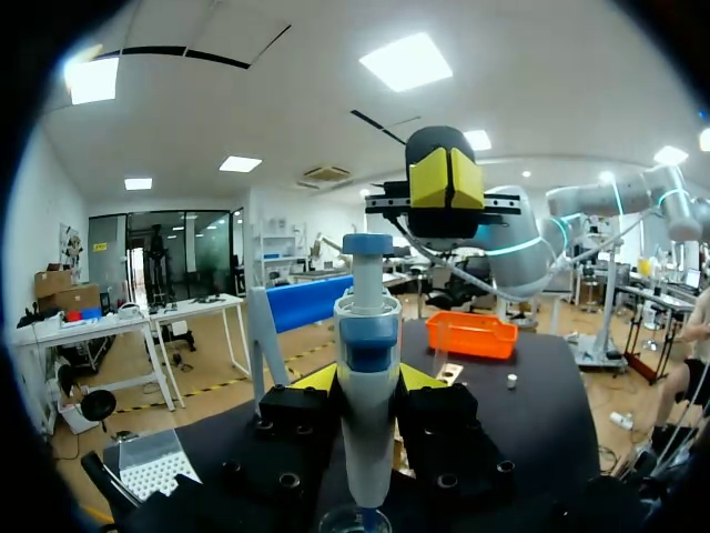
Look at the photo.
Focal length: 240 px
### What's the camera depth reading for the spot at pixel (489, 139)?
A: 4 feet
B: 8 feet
B

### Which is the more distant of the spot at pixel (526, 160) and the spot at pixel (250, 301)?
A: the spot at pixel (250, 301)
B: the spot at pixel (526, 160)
B

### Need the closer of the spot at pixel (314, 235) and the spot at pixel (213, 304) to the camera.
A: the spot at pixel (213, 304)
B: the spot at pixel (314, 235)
A

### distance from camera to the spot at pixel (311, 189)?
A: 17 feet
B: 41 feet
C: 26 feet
A

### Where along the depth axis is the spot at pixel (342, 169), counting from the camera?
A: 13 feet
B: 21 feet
A

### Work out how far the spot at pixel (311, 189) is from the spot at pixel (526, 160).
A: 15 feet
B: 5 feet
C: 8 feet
A

